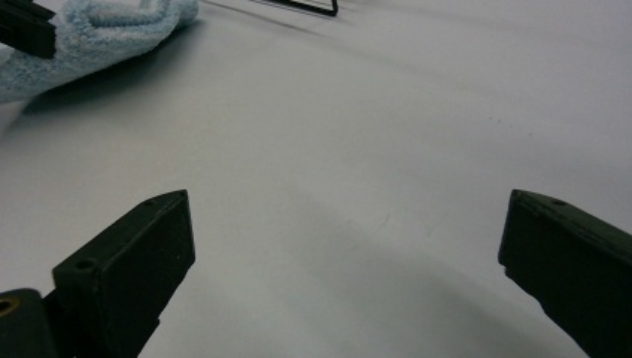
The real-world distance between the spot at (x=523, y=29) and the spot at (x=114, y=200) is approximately 28 centimetres.
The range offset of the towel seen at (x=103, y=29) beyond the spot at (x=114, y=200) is 4 centimetres.
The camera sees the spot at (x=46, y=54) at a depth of 21 centimetres.
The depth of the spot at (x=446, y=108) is 18 centimetres.
